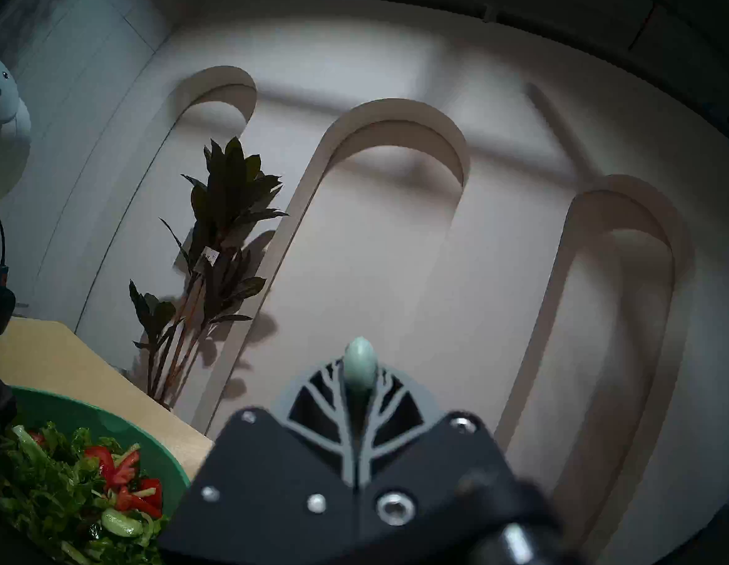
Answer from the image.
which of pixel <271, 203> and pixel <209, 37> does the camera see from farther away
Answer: Pixel <209, 37>.
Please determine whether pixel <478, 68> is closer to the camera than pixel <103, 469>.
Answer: No.
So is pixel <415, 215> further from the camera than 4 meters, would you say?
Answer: No.
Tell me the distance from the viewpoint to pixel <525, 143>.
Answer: 1.44 meters.
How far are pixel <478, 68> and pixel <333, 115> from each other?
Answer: 0.87 meters.
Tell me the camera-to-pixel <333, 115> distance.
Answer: 1.60 meters.
